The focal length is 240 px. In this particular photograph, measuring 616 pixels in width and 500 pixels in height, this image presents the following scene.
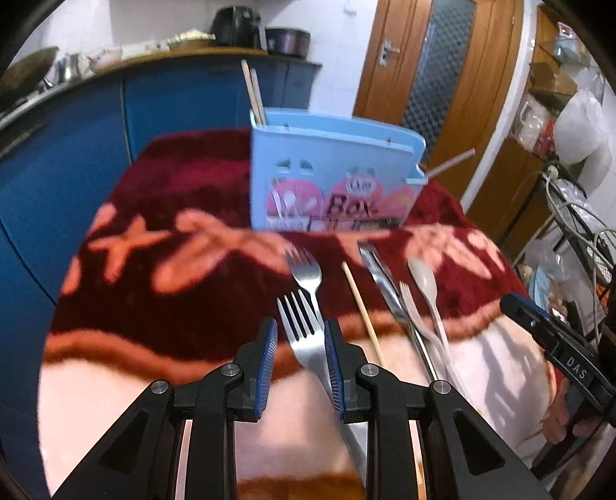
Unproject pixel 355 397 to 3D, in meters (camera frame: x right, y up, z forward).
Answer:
(0.018, -0.045, 0.069)

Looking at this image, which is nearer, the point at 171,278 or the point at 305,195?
the point at 171,278

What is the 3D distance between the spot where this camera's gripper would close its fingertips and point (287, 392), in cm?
4.7

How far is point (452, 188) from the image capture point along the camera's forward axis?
4.217 feet

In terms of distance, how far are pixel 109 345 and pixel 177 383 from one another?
0.215 ft

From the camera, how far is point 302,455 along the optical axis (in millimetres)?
107

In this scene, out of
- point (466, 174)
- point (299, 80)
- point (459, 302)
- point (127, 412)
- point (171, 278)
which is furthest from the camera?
point (466, 174)

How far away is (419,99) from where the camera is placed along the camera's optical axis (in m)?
1.027

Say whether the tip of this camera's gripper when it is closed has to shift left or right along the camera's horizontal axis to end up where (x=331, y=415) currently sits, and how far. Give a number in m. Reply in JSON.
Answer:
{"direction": "right", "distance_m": 0.018}

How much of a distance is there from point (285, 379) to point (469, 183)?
163.5cm

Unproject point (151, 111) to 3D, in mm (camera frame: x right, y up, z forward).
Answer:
(-391, 393, 425)

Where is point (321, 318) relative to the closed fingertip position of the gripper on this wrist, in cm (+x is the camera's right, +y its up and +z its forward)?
(1.4, -0.6, 4.2)

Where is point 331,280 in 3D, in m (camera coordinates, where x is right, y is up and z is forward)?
(0.024, -0.014, 0.198)

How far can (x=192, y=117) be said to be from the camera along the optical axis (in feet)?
1.878

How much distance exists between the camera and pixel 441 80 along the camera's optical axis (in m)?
0.884

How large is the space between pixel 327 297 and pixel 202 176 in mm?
235

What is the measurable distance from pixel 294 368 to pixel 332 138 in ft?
0.558

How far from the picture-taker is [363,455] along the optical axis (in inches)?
4.25

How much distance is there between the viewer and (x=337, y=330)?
0.346 feet

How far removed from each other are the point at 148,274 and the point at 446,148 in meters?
1.584

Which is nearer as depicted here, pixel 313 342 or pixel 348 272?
pixel 313 342

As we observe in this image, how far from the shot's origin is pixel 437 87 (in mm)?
925

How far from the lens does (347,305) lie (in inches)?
7.24

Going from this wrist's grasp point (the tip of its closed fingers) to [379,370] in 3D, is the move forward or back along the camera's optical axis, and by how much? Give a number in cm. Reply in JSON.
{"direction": "back", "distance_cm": 5.4}

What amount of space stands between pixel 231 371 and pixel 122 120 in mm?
622

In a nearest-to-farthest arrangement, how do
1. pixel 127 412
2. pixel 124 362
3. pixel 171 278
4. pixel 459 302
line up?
pixel 127 412 < pixel 124 362 < pixel 171 278 < pixel 459 302

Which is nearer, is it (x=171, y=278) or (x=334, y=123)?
(x=171, y=278)
